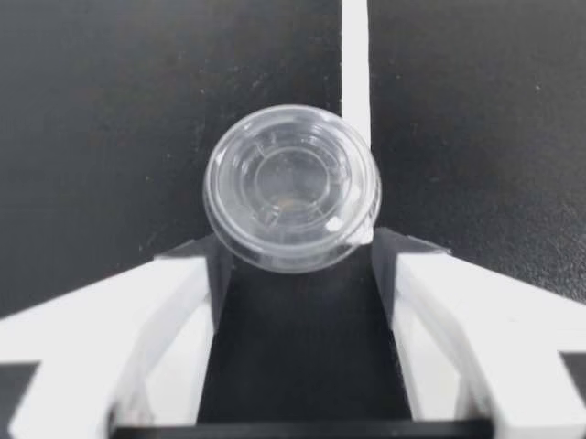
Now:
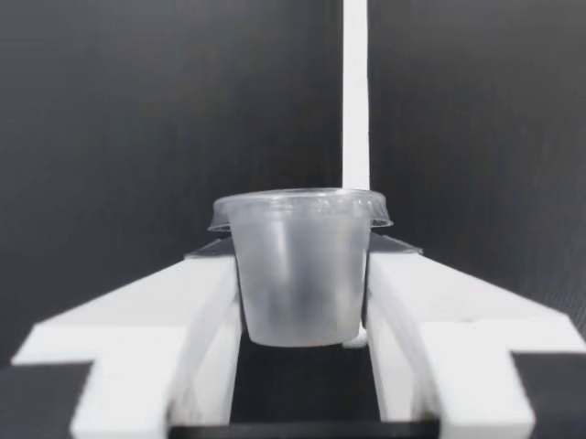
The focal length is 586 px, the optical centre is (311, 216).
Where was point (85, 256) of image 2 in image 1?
[88, 170]
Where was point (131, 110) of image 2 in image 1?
[129, 27]
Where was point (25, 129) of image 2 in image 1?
[23, 48]
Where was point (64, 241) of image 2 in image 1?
[67, 157]
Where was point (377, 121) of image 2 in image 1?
[379, 34]
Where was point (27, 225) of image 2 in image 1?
[30, 141]
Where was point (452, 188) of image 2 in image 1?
[455, 100]
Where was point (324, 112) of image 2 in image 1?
[325, 26]
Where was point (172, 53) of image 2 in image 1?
out of view
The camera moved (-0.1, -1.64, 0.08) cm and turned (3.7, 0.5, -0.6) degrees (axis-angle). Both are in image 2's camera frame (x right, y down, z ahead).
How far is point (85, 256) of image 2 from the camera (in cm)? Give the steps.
In image 1: (88, 170)
Lens distortion: small
With the camera's turn undone = (88, 170) rotated by (-3.7, -0.5, 0.6) degrees = (83, 205)
Parallax in y = 205 - 256 = -51 px
Pixels from centre = 205 - 216 = -11 px
Depth = (focal length * move down - pixels from centre * move ahead) / parallax = (586 * (-1.64) - (-11) * 0.08) / (-51) = (-961.04 - (-0.88)) / (-51) = -960.16 / (-51) = 18.8 cm
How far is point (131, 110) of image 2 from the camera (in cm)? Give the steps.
In image 1: (129, 27)
Lens distortion: small
With the camera's turn undone = (129, 27) rotated by (-3.7, -0.5, 0.6) degrees = (129, 66)
Parallax in y = 66 - 110 = -44 px
Pixels from centre = 66 - 216 = -150 px
Depth = (focal length * move down - pixels from centre * move ahead) / parallax = (586 * (-1.64) - (-150) * 0.08) / (-44) = (-961.04 - (-12)) / (-44) = -949.04 / (-44) = 21.6 cm
